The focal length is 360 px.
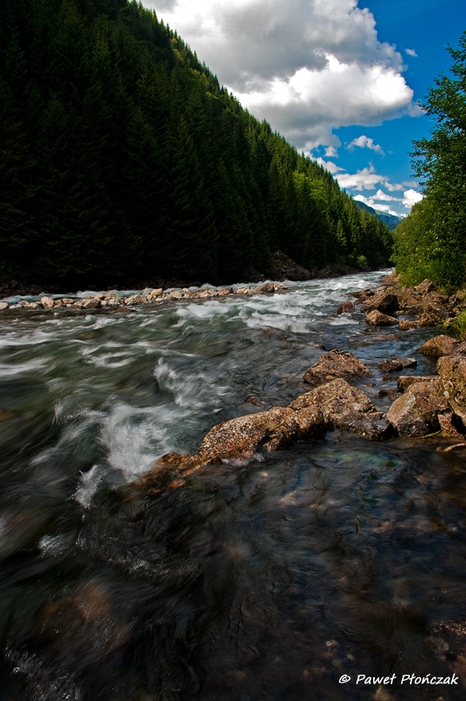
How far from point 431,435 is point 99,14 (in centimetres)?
10816

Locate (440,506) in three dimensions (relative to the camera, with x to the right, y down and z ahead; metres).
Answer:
(1.90, 1.43, 3.31)

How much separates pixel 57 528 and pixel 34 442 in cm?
231

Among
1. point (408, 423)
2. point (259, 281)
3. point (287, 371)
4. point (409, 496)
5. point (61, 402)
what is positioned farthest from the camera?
point (259, 281)

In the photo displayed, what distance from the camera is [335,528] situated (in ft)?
10.4

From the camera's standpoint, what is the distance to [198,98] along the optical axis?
5016 centimetres

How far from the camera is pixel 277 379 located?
7562 mm

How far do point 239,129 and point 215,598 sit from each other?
84000 millimetres

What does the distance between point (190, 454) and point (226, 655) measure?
263 centimetres

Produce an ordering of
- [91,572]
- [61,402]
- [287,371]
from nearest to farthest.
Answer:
[91,572], [61,402], [287,371]

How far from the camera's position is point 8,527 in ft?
11.8

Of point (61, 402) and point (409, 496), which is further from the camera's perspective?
point (61, 402)

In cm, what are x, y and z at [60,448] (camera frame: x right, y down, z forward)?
(-244, 139, 513)

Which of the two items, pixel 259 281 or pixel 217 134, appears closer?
pixel 259 281

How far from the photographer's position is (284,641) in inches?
87.9

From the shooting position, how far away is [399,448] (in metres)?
4.37

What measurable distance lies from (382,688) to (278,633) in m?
0.63

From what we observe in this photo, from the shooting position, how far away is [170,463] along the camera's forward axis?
14.6ft

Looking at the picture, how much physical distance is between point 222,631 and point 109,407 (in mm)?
4621

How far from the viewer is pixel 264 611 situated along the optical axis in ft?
8.12

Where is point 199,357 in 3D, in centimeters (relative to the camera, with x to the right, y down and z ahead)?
(-94, 18, 1011)

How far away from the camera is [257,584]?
2.69m

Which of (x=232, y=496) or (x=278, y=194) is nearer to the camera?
(x=232, y=496)
